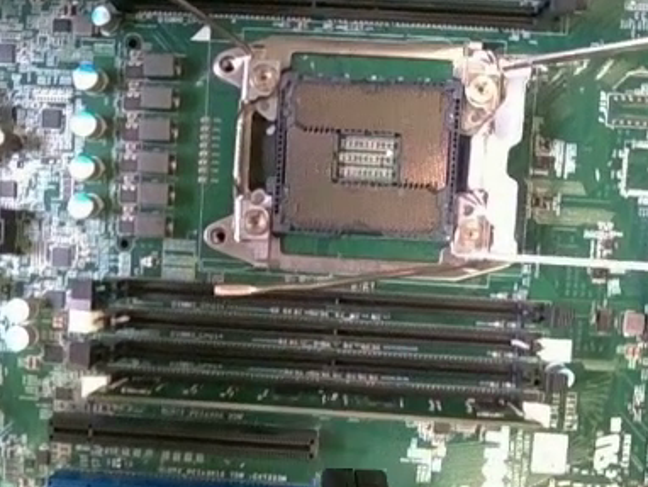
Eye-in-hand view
**Question:** Give me the depth of the CPU socket seen at <357, 158>.
A: 14.5 inches
B: 8.7 inches
**Answer:** B

**Question:** In this picture, how far from the camera is the spot at <375, 408>?
A: 14.8 inches
B: 8.5 inches
C: 4.9 inches
**Answer:** B

**Question:** Say the depth of the spot at <39, 291>.
A: 17.4 inches
B: 8.8 inches
**Answer:** B

**Question:** Quick one: depth of the spot at <14, 77>?
A: 8.8 inches
B: 5.9 inches
C: 13.3 inches
**Answer:** A

